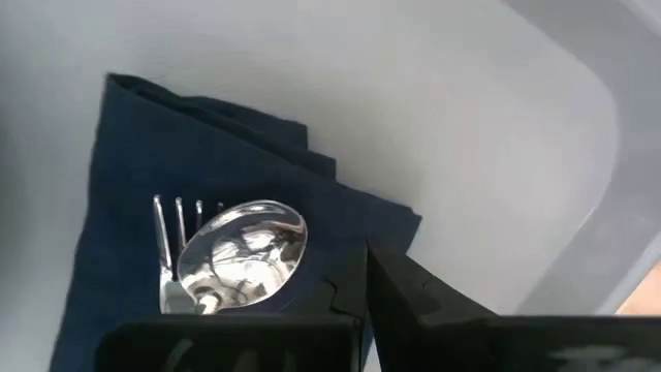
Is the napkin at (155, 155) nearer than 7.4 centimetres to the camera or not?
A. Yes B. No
B
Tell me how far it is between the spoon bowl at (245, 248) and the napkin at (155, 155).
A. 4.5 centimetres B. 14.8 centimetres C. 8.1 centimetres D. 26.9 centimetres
A
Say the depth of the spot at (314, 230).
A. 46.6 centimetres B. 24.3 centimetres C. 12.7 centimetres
C
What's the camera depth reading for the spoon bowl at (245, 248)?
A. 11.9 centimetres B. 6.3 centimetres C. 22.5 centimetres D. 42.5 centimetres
A
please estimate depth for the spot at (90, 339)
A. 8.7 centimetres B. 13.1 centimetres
B
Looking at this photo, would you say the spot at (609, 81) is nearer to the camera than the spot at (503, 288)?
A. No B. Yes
B
